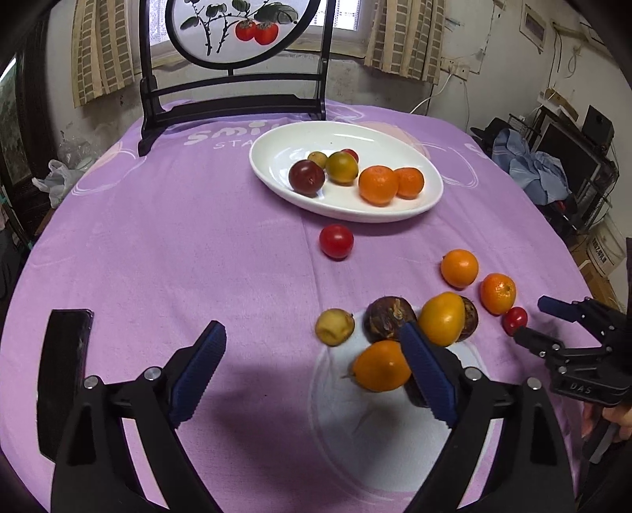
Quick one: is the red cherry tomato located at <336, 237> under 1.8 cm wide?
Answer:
no
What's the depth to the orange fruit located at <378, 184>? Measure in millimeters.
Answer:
245 mm
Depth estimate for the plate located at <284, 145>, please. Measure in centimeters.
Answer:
33.0 cm
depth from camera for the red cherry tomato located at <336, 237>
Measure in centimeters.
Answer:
20.5 cm
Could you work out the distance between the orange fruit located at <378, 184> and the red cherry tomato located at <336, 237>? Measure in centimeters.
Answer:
8.9 cm
